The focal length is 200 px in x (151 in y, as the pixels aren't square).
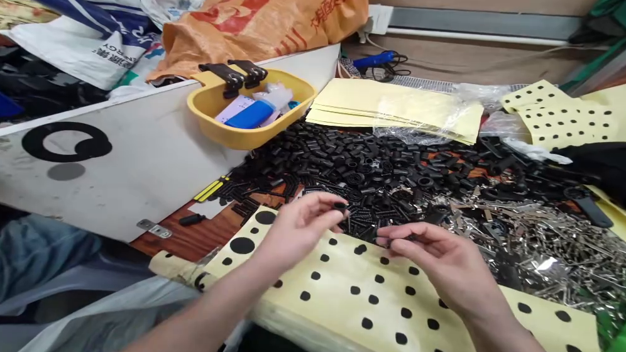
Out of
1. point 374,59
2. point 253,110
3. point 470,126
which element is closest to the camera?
point 253,110

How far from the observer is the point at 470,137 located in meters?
0.487

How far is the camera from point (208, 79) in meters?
0.280

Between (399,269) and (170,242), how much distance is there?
14.44 inches

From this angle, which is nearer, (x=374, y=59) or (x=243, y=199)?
(x=243, y=199)

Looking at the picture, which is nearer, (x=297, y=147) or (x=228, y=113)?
(x=228, y=113)

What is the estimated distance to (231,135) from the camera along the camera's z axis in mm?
271

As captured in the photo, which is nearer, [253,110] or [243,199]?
[253,110]

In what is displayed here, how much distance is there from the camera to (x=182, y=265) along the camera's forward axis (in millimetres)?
317

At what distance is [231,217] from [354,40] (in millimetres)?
909

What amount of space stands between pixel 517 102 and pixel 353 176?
62.3cm

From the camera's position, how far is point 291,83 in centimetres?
37.0

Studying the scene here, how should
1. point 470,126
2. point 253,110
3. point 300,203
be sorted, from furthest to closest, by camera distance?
point 470,126, point 253,110, point 300,203

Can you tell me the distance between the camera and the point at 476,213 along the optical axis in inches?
14.41

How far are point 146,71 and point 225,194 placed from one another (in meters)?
0.583

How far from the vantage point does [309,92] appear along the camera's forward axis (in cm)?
38.2

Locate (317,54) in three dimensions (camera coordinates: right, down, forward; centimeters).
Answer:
(1.4, -46.0, 52.8)

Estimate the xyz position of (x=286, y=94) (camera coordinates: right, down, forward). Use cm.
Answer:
(-5.1, -20.4, 36.2)

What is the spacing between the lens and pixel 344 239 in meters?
0.332

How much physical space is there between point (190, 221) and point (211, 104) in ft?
0.866

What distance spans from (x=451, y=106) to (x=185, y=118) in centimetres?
58.6

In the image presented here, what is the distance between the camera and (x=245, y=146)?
1.021ft

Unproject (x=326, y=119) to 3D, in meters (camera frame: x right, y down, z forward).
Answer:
(0.041, -0.228, 0.584)
